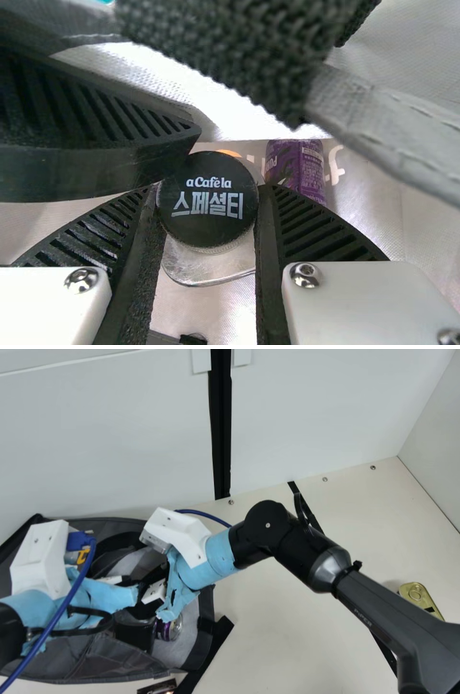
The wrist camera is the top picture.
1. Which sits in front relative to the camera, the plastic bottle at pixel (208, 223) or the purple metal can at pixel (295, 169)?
the plastic bottle
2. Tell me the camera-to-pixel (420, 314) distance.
2 in
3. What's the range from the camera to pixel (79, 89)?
3 in
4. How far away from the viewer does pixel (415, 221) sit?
10 in
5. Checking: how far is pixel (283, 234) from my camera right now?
3 in
